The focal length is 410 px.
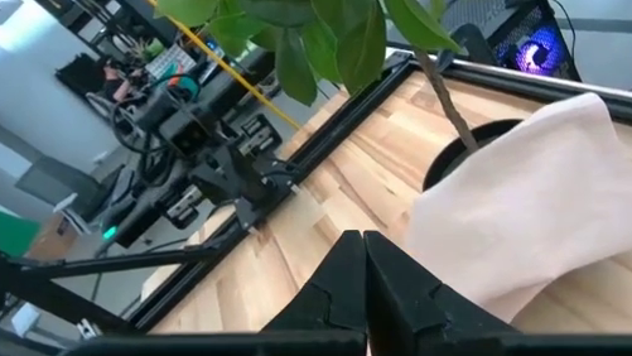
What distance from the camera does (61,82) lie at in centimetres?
422.7

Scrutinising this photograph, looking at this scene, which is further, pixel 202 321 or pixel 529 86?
pixel 202 321

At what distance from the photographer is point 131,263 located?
2.345 ft

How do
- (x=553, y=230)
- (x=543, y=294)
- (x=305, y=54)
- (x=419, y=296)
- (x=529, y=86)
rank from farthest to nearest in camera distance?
1. (x=529, y=86)
2. (x=543, y=294)
3. (x=553, y=230)
4. (x=305, y=54)
5. (x=419, y=296)

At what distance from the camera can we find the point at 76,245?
359.7 centimetres

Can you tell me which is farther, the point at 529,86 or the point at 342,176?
the point at 342,176

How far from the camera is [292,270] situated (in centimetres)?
60.4

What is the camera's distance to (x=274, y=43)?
229 mm

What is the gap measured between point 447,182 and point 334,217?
0.294 m

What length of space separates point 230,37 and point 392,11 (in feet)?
0.296

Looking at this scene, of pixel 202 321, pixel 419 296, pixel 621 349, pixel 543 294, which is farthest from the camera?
pixel 202 321

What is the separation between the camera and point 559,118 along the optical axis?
1.025 ft

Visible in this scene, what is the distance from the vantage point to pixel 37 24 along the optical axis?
4.130 m

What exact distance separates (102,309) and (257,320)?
1.079ft

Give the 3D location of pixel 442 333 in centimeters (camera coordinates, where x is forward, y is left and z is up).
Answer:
(5.7, -1.8, -2.2)

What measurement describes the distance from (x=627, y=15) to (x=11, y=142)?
4.987 metres

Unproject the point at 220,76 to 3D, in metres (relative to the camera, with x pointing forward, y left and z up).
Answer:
(1.113, 0.258, 0.274)

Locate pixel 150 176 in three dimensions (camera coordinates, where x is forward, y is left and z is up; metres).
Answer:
(0.525, 0.209, 0.002)

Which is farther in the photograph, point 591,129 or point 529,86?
point 529,86

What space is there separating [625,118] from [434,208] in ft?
0.762

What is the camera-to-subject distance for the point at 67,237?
12.024 feet

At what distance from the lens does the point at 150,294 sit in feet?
2.665

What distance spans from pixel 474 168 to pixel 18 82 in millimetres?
4961
